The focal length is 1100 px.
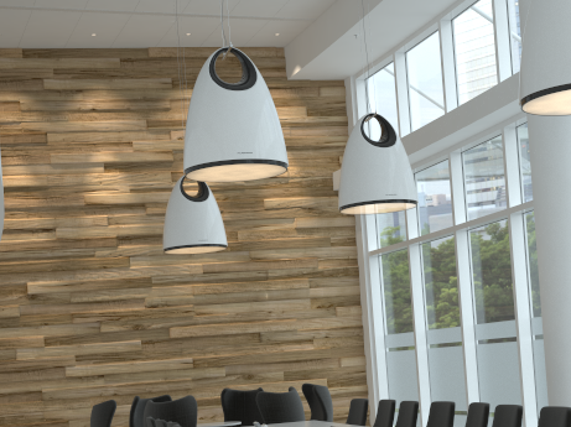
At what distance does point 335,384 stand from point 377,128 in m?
4.28

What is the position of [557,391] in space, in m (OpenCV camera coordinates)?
(2.84, 1.85, 11.23)

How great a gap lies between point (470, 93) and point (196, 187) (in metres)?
5.06

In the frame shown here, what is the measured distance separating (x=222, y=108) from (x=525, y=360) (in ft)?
20.8

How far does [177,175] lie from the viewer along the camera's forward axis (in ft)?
59.3

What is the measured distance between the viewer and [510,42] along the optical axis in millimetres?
14132

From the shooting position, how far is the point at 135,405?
15555 millimetres

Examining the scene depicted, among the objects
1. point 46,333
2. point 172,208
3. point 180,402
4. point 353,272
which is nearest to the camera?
point 180,402

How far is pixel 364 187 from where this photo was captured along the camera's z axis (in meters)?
11.8

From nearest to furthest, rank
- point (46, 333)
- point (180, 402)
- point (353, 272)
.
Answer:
point (180, 402), point (46, 333), point (353, 272)

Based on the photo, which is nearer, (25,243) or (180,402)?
(180,402)

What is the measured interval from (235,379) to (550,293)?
7.61m

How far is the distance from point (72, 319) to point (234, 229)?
3007 mm

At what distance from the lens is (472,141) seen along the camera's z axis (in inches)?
583

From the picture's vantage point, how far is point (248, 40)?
1828 centimetres

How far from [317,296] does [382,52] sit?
4057 mm

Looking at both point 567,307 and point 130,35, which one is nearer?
point 567,307

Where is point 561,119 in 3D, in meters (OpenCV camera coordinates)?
(2.85, -0.96, 11.47)

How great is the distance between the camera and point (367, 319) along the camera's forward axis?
717 inches

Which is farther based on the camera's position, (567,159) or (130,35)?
(130,35)

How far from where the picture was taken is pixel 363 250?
60.2ft

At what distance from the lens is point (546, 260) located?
450 inches

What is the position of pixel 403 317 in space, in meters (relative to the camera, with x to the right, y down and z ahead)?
(1.88, 1.66, 17.45)
